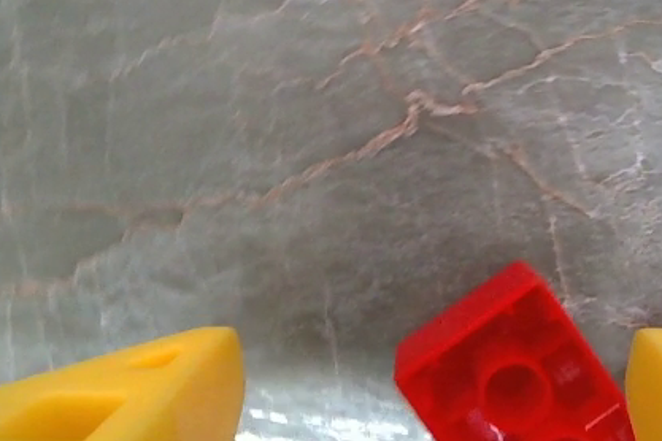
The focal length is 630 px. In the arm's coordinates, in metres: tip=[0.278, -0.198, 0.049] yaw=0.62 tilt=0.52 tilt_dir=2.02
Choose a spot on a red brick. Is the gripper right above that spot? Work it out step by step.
Red brick: pixel (521, 405)
Going straight down, the gripper lands at: (423, 319)
Gap right in the picture ≈ 0.017 m
Gap up in the picture ≈ -0.014 m
Picture right, in the arm's axes = (cos(yaw), sin(yaw)) = (cos(0.62), sin(0.62)) = (0.814, 0.581)
Picture up, in the arm's axes = (-sin(yaw), cos(yaw)) = (-0.581, 0.814)
Move = gap right × picture right + gap up × picture up = 0.017 × (0.814, 0.581) + (-0.014) × (-0.581, 0.814) = (0.022, -0.002) m
Target = tip + move = (0.278, -0.198) + (0.022, -0.002) = (0.300, -0.200) m
Distance to move = √(0.022² + (-0.002)²) = 0.022 m
Lined up (within 0.02 m)? 0.022 ≥ 0.02, so no
